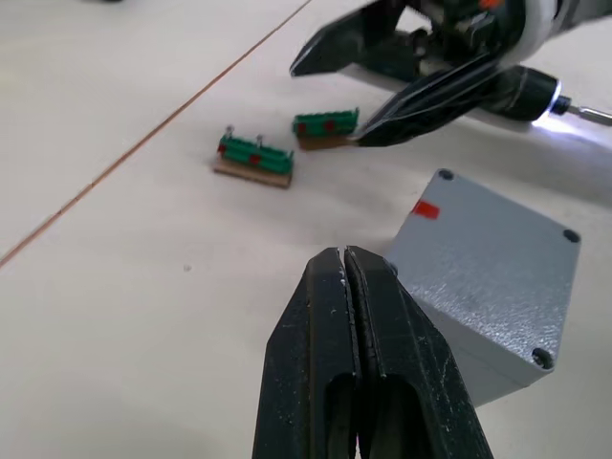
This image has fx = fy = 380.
<question>When you look at this photo, can you tell me which of the two, point 516,34 or point 347,290, is positioned farther away from the camera that took it?</question>
<answer>Point 516,34.</answer>
<question>Give me the depth of point 295,368. Use inches.</question>
<answer>Roughly 2.4 in.</answer>
<question>what depth is point 512,27 at
Use inches.</question>
<answer>Roughly 7.0 in.</answer>
<question>How far does the camera sit from point 275,246, in inches?</question>
<answer>Roughly 8.6 in.</answer>
<question>Is point 491,304 located more distant from the camera compared to point 358,51?</question>
<answer>No.</answer>
